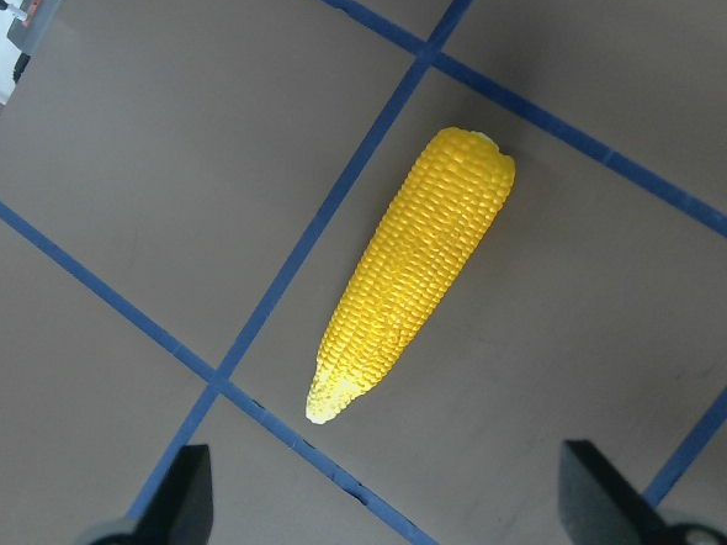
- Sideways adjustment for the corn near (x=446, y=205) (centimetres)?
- 4.3cm to the right
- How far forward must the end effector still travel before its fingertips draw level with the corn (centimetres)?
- ~13.5cm
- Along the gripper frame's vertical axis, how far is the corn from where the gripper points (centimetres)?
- 6.7cm up
